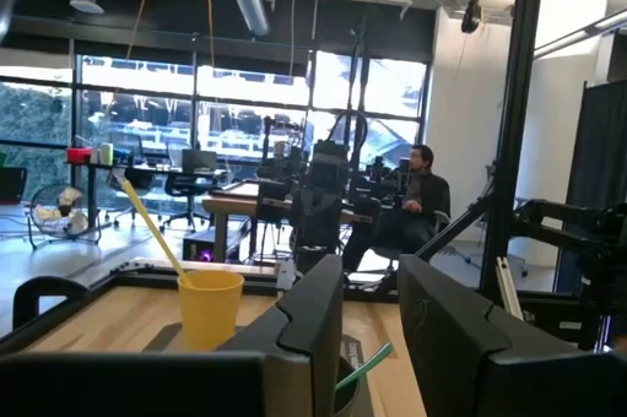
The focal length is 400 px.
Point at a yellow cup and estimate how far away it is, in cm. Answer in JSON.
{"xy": [209, 298], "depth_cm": 47.8}
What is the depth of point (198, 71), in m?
4.381
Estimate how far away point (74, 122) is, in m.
4.382
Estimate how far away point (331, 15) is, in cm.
436.4
